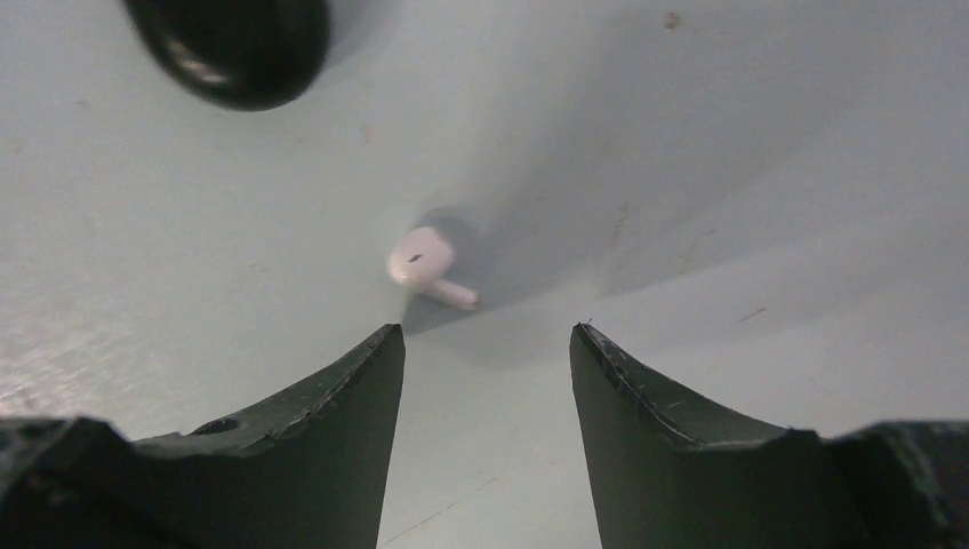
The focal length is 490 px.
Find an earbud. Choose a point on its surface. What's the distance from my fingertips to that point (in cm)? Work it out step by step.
Where the fingertips would meet: pixel (486, 333), depth: about 14.9 cm
Earbud: pixel (422, 256), depth: about 14.4 cm
Forward = object depth - fingertip depth = 14.4 - 14.9 = -0.5 cm
Right of the fingertips: about -1.9 cm
Down from the fingertips: about -2.3 cm
Straight-line distance = sqrt(forward^2 + right^2 + down^2) = sqrt((-0.5)^2 + (-1.9)^2 + (-2.3)^2) = 3.0 cm
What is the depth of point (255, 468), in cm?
5.5
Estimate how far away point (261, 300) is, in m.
0.14
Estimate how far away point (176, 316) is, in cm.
14.0
